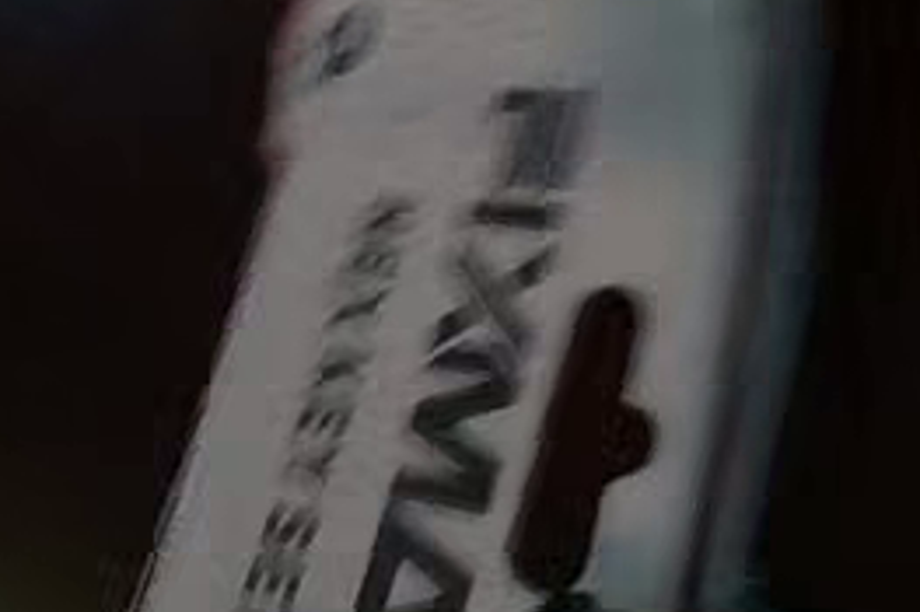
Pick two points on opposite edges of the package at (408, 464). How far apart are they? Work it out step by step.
True span ≈ 5.0 cm
Edges: (206, 404), (745, 564)
Apparent span = sqrt((745 - 206)^2 + (564 - 404)^2) = 562 px
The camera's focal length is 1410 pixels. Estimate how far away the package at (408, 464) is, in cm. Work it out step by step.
Distance from the camera = focal length * true span / apparent span = 1410 * 5.0 / 562 = 12.5 cm
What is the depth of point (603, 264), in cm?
12.4
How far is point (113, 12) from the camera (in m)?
0.158
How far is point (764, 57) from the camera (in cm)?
12.2
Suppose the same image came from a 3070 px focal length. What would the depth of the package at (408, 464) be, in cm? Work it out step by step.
Distance from the camera = focal length * true span / apparent span = 3070 * 5.0 / 562 = 27.3 cm
